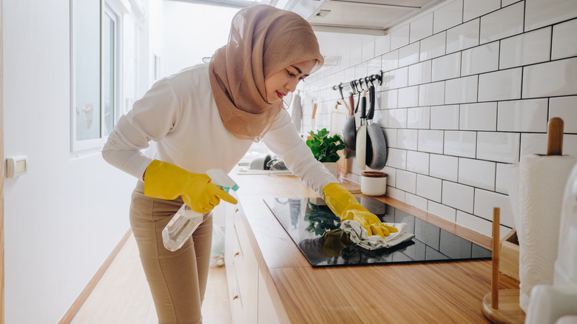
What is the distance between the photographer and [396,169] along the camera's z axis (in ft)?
5.57

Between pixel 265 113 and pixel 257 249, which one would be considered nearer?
pixel 257 249

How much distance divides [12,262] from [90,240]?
1.01 metres

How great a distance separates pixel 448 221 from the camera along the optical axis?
131 centimetres

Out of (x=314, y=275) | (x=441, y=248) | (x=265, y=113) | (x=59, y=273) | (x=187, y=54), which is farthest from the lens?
(x=187, y=54)

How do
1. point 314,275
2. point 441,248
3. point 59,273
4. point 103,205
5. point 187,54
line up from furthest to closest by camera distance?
1. point 187,54
2. point 103,205
3. point 59,273
4. point 441,248
5. point 314,275

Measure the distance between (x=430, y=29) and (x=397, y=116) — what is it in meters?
0.40

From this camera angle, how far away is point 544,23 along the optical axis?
0.93 metres

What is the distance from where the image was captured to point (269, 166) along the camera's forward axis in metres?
2.52

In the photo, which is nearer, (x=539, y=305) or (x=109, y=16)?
(x=539, y=305)

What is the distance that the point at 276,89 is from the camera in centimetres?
124

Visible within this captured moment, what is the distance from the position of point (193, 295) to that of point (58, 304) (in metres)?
1.08

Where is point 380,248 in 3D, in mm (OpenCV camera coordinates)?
(237, 222, 989)

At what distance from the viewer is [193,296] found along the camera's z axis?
3.97 feet

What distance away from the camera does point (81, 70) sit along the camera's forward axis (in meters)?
2.40

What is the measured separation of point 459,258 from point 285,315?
0.50 metres

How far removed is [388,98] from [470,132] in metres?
0.59

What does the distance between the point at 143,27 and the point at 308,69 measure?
12.0 feet

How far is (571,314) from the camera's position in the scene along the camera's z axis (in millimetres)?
350

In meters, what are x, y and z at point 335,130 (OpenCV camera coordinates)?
(0.30, -0.20, 2.43)

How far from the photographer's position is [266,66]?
1.18 metres

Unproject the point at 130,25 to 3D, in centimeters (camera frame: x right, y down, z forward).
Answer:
(-158, -137, 385)

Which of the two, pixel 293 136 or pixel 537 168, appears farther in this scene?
pixel 293 136
